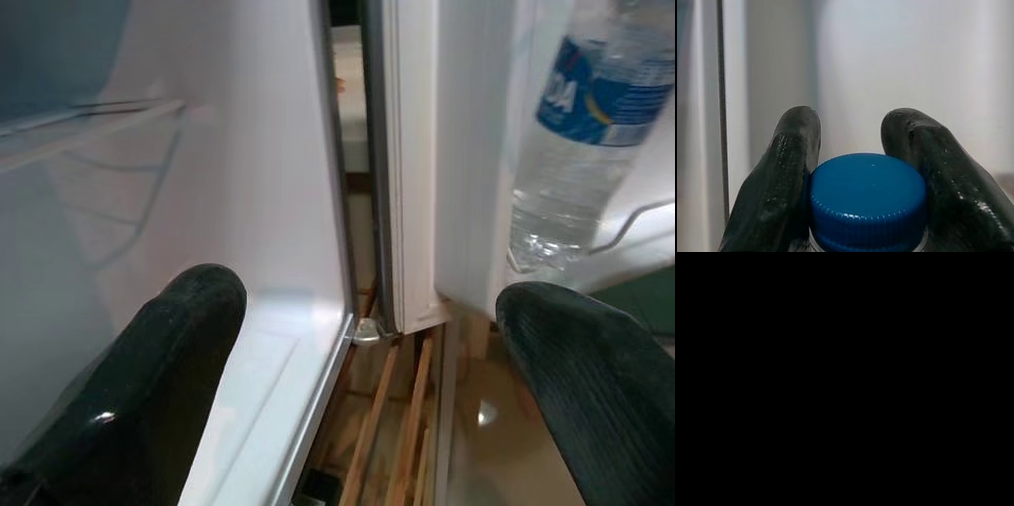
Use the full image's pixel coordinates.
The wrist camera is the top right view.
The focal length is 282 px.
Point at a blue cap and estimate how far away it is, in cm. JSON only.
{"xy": [868, 208], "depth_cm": 5.8}
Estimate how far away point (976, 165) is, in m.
0.065
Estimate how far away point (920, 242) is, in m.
0.062
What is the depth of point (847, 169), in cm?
6.8
